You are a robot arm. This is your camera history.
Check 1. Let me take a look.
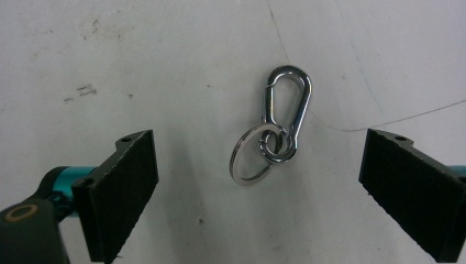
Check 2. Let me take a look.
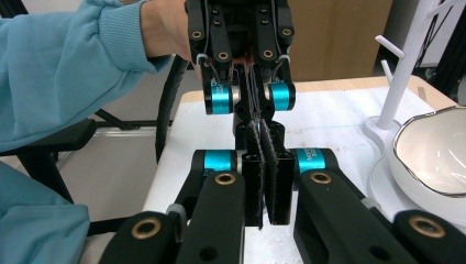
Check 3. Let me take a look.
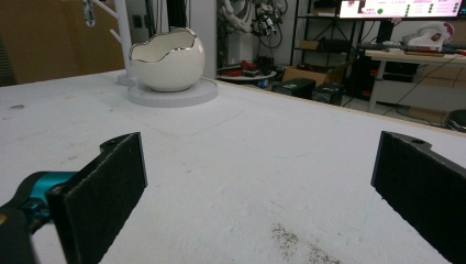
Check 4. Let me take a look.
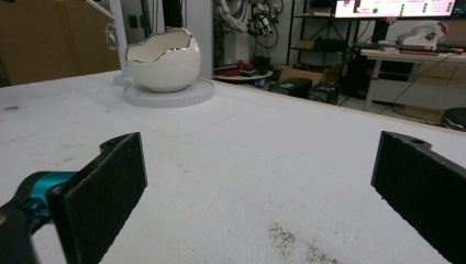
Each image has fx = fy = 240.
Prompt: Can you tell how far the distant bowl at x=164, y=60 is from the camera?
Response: 14.9in

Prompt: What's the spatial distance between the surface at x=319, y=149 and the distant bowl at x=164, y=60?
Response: 10.5in

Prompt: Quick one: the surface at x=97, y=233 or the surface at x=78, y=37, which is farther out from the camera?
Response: the surface at x=78, y=37

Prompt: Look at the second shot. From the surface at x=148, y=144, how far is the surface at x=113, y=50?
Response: 58.8in

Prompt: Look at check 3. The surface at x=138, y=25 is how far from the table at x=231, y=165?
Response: 93.5in

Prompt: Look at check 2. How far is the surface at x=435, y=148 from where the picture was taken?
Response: 11.7in

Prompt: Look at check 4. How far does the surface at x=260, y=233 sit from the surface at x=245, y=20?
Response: 124.8in

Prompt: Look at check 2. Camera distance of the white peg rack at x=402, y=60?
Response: 13.0in

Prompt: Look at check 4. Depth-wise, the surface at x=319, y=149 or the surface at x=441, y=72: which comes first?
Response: the surface at x=319, y=149

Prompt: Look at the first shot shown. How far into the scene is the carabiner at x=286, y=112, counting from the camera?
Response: 4.7in

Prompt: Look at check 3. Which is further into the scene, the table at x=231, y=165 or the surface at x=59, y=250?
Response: the table at x=231, y=165

